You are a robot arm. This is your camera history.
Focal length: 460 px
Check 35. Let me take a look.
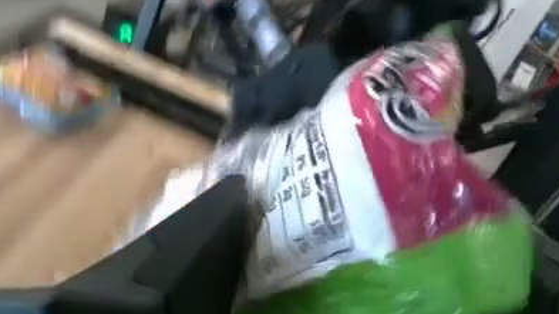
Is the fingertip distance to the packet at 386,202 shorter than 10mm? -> No.
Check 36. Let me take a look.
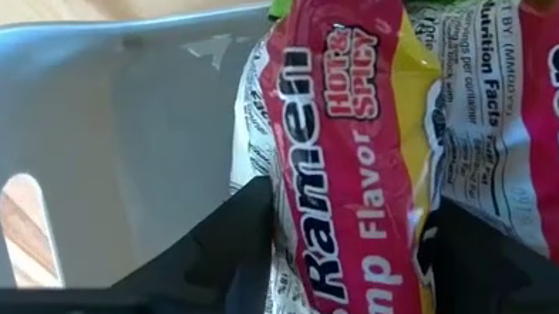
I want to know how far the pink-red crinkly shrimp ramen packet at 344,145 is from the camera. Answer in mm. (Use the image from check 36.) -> 76mm, roughly.
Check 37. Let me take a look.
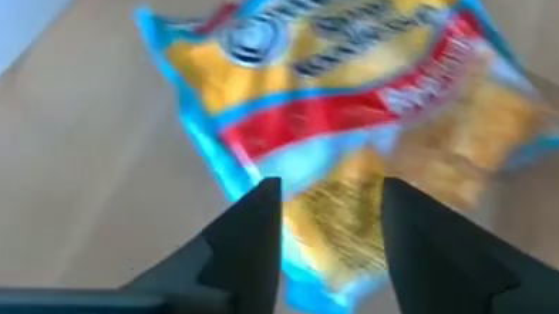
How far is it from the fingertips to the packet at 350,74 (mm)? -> About 57mm from the packet at 350,74.
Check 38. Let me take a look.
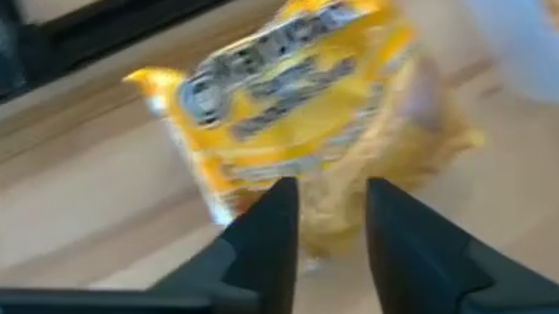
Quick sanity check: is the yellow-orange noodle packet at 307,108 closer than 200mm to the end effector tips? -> Yes.
